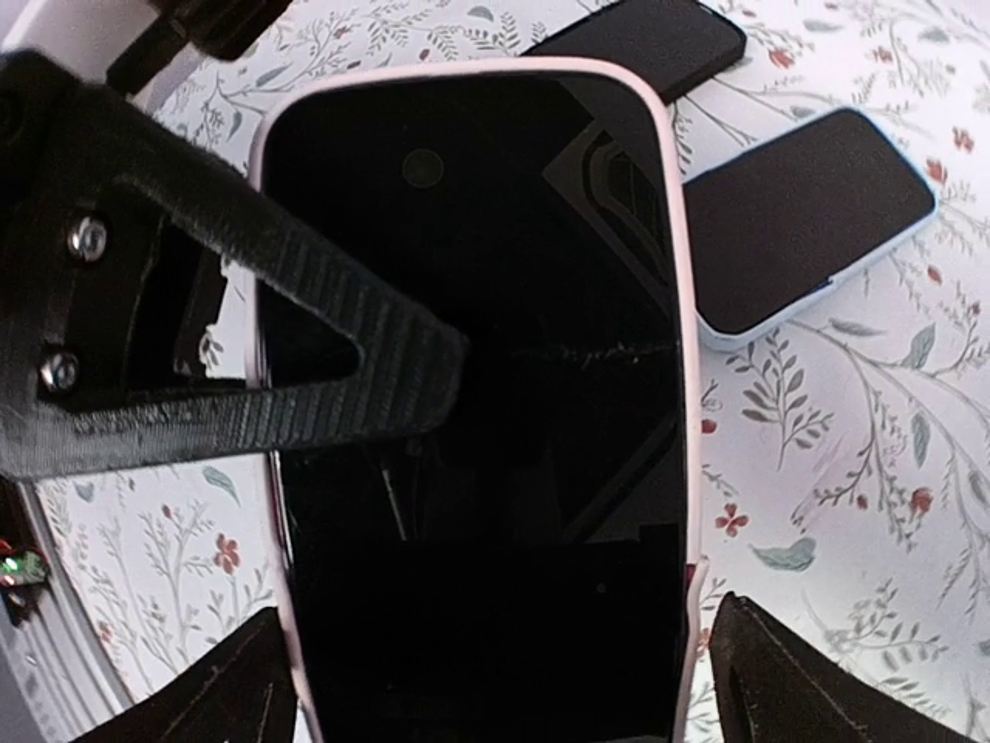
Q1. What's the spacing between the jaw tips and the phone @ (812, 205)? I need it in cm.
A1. 21.1 cm

